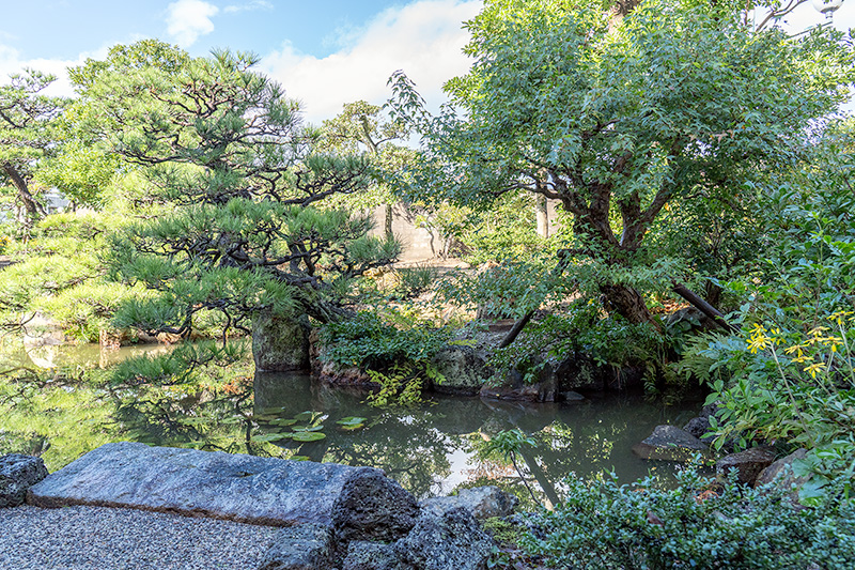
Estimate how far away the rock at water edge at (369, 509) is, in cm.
195.2
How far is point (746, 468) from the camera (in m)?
2.676
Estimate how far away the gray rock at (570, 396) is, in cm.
521.5
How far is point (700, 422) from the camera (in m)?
3.770
